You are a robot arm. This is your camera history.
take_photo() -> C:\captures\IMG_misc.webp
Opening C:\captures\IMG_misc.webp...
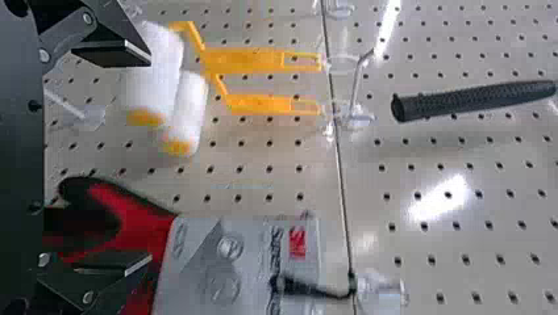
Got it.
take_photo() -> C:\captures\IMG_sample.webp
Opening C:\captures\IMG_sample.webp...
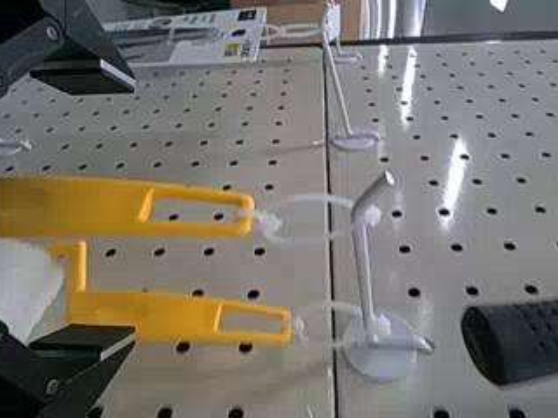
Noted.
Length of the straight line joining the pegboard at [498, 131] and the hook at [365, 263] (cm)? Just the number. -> 23.3
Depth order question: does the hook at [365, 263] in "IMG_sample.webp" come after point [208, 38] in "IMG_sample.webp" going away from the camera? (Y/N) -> N.
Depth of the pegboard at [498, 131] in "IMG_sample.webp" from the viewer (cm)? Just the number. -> 28.9
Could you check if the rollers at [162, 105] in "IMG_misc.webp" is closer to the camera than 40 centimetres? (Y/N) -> Y.
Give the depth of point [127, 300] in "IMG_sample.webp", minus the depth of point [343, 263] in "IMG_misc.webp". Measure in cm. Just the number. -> -8.3
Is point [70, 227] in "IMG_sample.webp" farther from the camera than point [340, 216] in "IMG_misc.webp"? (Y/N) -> N.
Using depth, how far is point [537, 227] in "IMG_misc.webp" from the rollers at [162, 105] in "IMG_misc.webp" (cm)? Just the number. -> 34.4
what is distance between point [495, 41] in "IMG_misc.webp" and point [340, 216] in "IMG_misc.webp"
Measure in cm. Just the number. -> 31.0
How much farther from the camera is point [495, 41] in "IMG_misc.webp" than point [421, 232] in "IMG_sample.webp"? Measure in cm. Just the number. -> 13.7
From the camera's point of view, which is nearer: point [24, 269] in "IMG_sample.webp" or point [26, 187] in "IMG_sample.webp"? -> point [26, 187] in "IMG_sample.webp"
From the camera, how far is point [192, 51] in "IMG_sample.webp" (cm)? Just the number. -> 24.3
